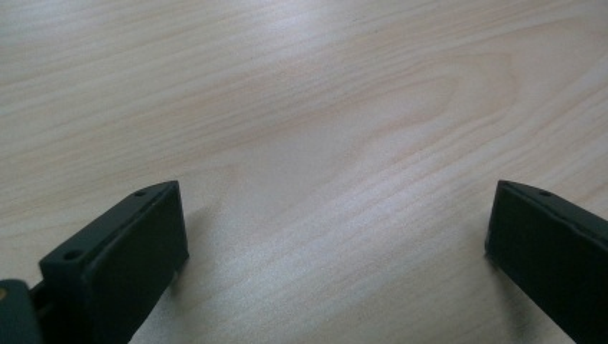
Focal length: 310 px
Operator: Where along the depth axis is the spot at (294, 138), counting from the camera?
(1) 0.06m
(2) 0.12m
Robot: (2)
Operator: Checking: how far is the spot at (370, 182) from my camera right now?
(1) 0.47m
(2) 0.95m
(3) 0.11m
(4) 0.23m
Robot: (3)
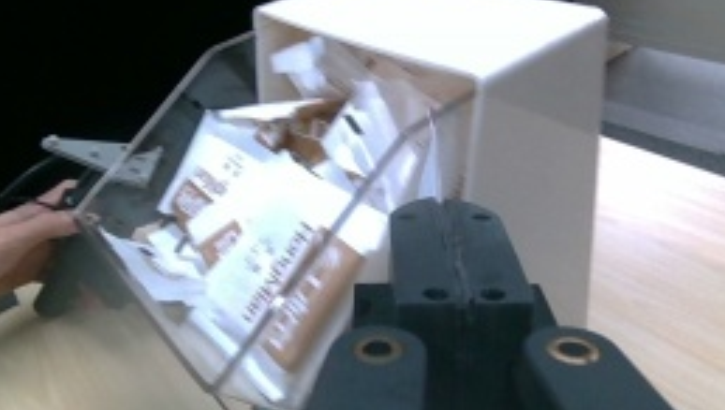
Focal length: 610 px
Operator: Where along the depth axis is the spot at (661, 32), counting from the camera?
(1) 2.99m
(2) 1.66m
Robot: (2)
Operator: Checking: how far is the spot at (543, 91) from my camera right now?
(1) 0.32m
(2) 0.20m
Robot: (2)
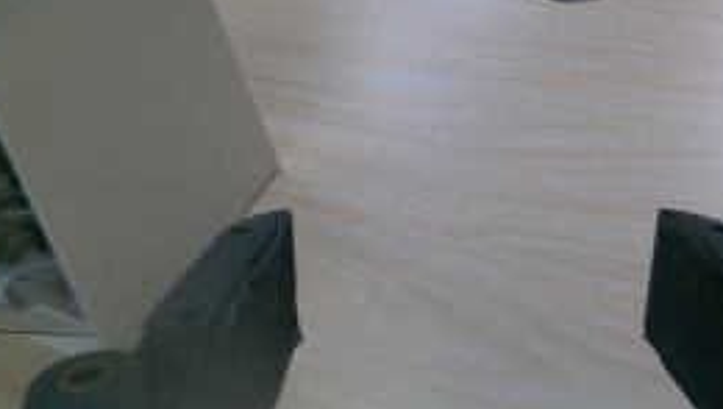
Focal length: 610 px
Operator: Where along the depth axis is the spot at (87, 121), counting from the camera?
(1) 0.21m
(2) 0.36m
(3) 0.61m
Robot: (1)
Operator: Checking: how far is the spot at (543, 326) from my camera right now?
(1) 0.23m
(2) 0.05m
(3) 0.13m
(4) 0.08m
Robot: (1)
